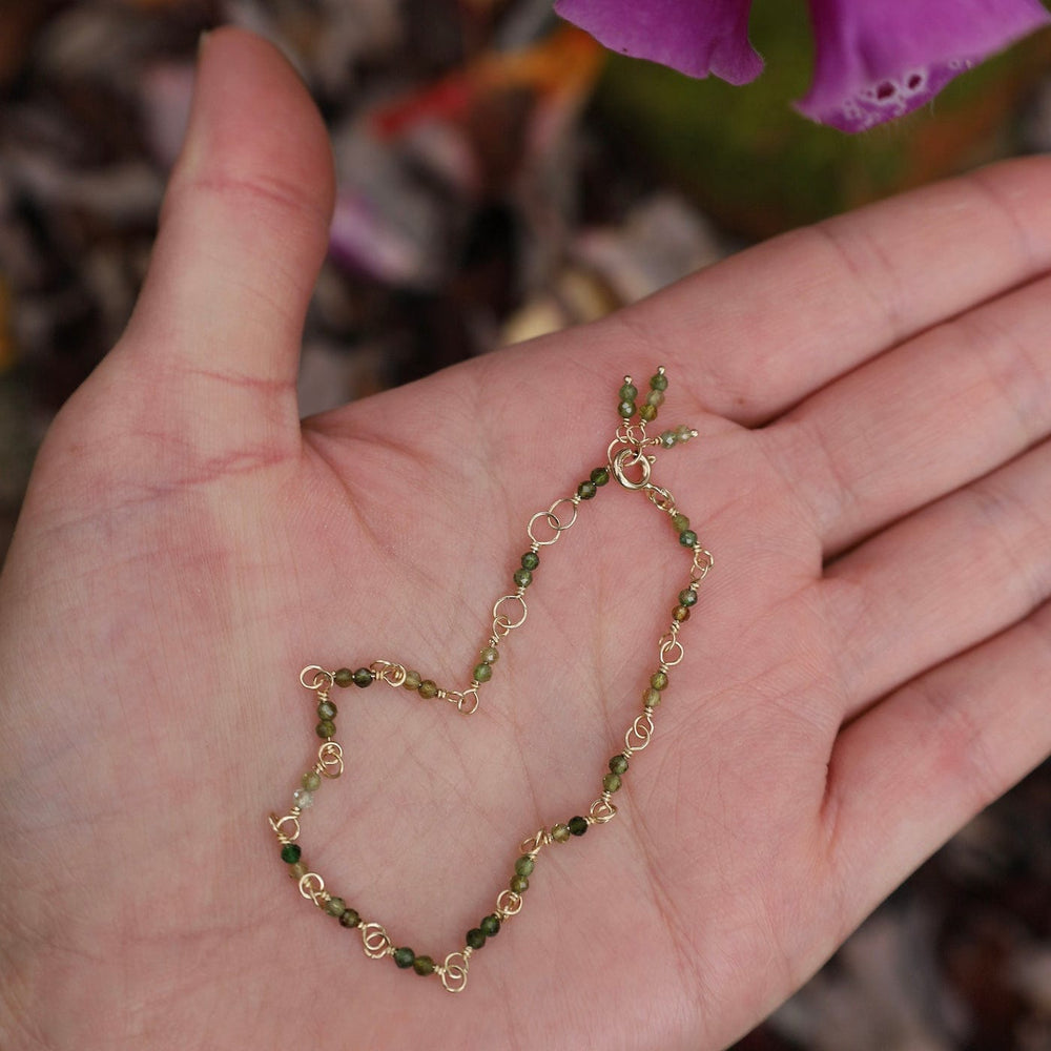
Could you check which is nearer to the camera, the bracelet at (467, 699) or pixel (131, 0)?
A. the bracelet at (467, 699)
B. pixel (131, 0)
A

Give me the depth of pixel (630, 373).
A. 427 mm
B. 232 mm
B

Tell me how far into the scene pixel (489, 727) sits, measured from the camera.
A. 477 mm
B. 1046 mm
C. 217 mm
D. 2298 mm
C

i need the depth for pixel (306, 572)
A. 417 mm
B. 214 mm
B

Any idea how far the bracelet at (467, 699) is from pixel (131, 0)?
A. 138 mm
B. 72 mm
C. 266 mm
A

